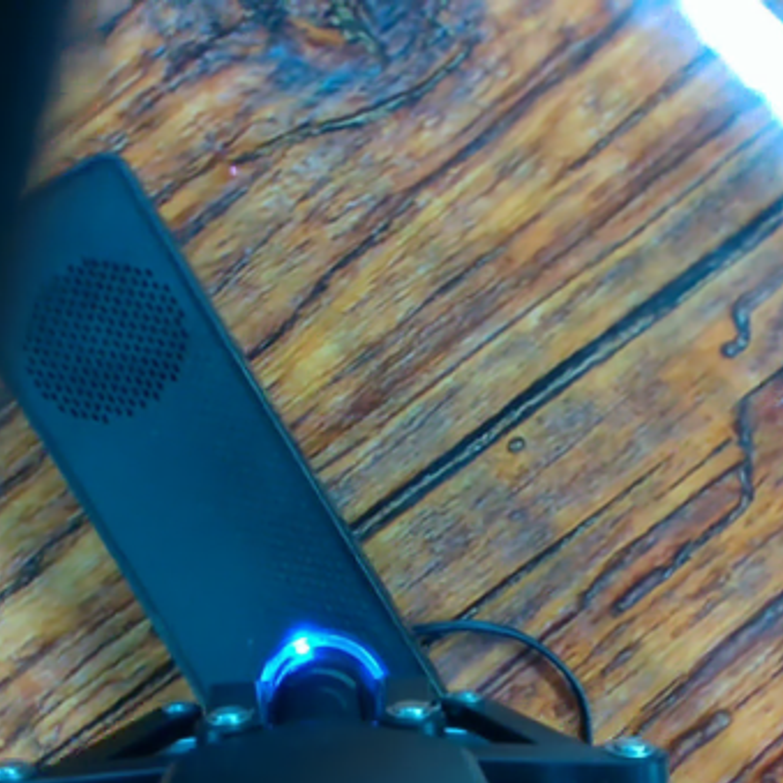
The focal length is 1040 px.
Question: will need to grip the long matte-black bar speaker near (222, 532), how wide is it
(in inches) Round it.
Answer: 2 in

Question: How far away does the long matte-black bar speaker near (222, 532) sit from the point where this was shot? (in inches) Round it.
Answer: 11 in

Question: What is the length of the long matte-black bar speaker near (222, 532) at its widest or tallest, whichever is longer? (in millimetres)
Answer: 138 mm

